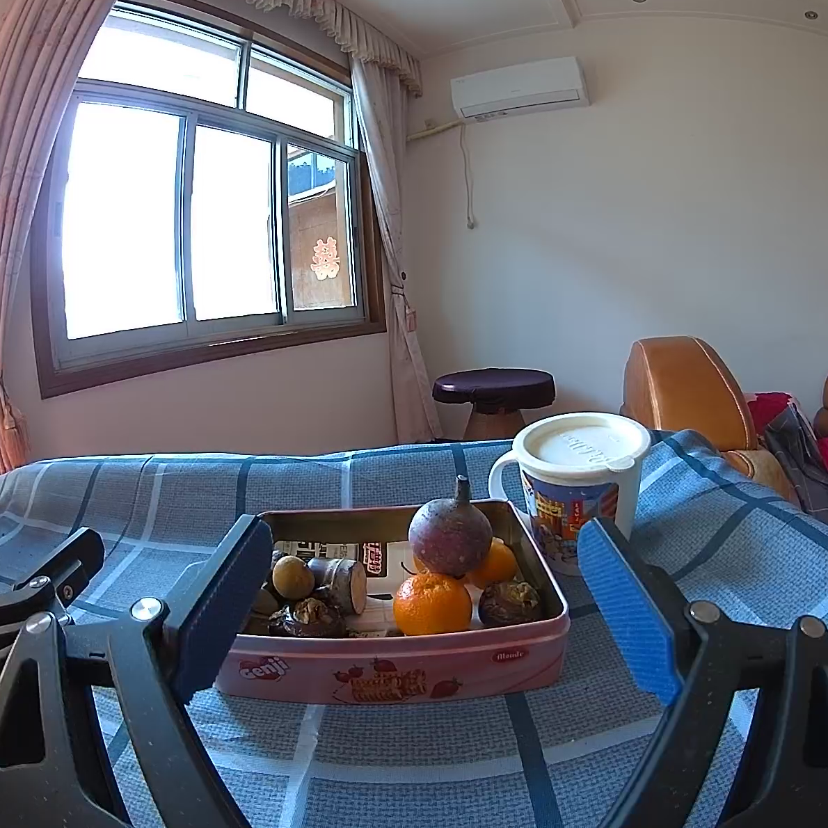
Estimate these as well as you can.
Prompt: If the arm must stay on the far side of the purple fruit at <451, 534> from the mug, which side of the purple fruit at <451, 534> should it be on, left or right?
Response: Left.

Prompt: Would light from a torch held at the mug have to travel right or left across the picture to reach the purple fruit at <451, 534>?
Response: Left.

